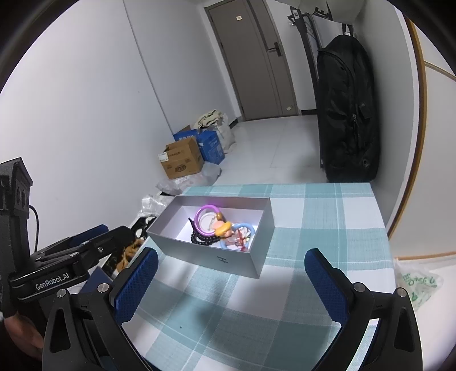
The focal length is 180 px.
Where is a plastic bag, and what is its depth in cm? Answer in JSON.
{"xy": [209, 173], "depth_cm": 125.0}
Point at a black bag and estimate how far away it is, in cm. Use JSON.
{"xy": [345, 97], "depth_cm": 28.3}
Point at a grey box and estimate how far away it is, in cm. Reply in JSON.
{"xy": [171, 229], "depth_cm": 31.1}
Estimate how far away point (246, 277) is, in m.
0.22
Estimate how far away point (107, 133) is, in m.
0.83
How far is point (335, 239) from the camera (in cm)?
21.9
